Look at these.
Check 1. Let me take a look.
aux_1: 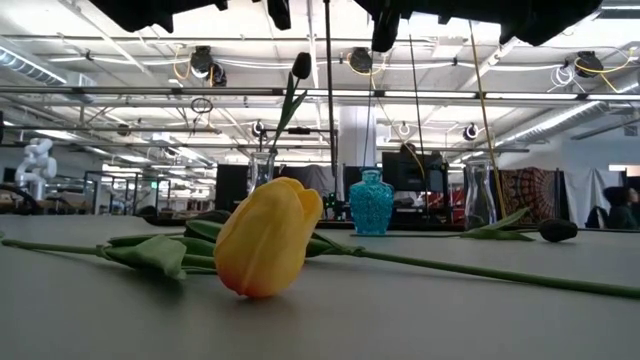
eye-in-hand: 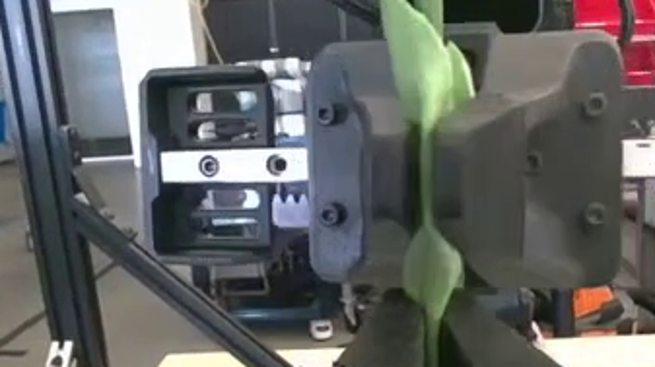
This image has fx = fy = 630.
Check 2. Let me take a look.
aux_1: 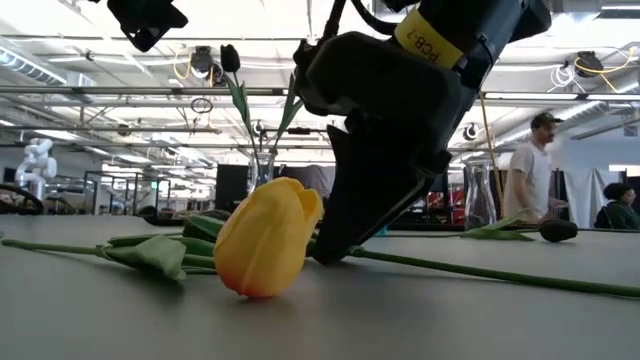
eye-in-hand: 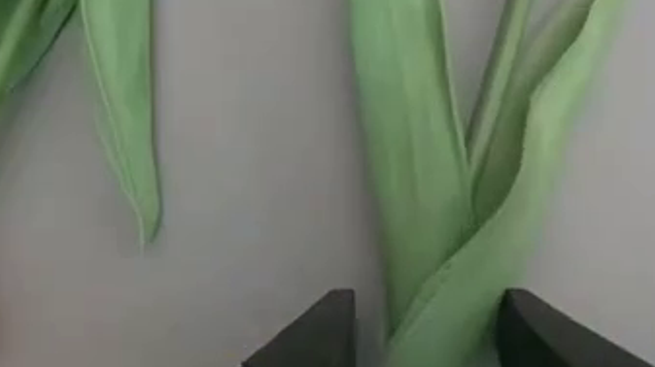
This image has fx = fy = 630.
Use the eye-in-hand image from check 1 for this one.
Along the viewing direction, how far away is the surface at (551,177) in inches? roughly 5.5 in
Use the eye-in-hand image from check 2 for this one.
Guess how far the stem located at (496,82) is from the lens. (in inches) roughly 4.5 in
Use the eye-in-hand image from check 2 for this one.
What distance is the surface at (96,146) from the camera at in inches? roughly 5.0 in
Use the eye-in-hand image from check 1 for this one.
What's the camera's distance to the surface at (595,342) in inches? roughly 26.5 in
